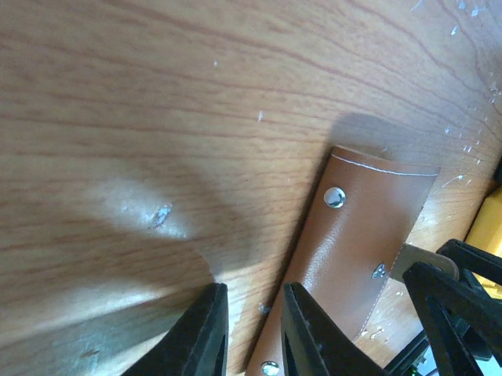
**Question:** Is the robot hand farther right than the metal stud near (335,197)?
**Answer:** no

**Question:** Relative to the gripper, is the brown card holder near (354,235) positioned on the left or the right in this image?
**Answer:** right

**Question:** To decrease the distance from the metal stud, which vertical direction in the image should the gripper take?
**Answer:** up

